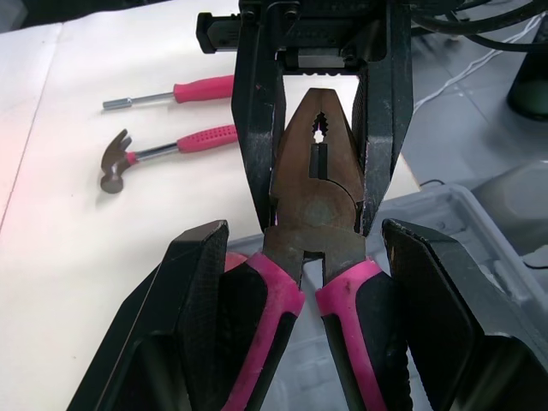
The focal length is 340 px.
A string stretched from the spot at column 195, row 121 to the spot at column 511, row 262 would measure 33 cm.
From the viewpoint of this photo, the spot at column 109, row 153 is 34 cm away.
From where the picture was taken, the spot at column 119, row 178 is about 33 cm away.
The distance between the lens and the spot at column 388, row 51 is 10 cm.
The distance from the camera to the spot at column 511, row 262 is 24 cm.
The spot at column 30, row 143 and the spot at column 109, row 153 are 15 cm apart.
The range from the camera to the spot at column 195, row 121 is 38 cm.
Of the spot at column 30, row 143 and the spot at column 441, row 288, the one farther from the camera is the spot at column 30, row 143.
